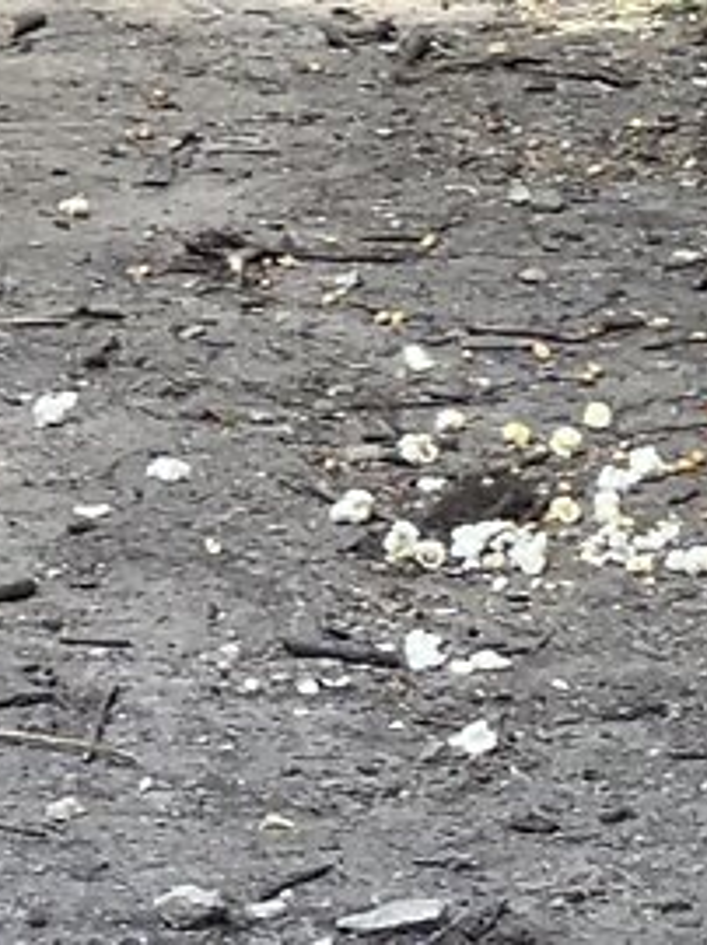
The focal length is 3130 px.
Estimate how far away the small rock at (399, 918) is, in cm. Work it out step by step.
Edge pixels: (335, 923), (449, 907)
Physical span ≈ 10.7 cm
Span in pixels = √((449 − 335)² + (923 − 907)²) = 115 px
Depth = focal length × physical span ÷ span in pixels = 3130 × 10.7 ÷ 115 = 291.2 cm
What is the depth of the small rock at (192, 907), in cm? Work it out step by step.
Edge pixels: (152, 907), (230, 907)
Physical span ≈ 7.3 cm
Span in pixels = 230 − 152 = 78 px
Depth = focal length × physical span ÷ span in pixels = 3130 × 7.3 ÷ 78 = 292.9 cm
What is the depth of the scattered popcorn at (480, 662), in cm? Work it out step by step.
Edge pixels: (447, 666), (510, 659)
Physical span ≈ 7.0 cm
Span in pixels = √((510 − 447)² + (666 − 659)²) = 63 px
Depth = focal length × physical span ÷ span in pixels = 3130 × 7.0 ÷ 63 = 347.8 cm
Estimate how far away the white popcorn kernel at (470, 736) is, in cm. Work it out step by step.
Edge pixels: (453, 751), (498, 729)
Physical span ≈ 5.3 cm
Span in pixels = √((498 − 453)² + (751 − 729)²) = 50 px
Depth = focal length × physical span ÷ span in pixels = 3130 × 5.3 ÷ 50 = 331.8 cm
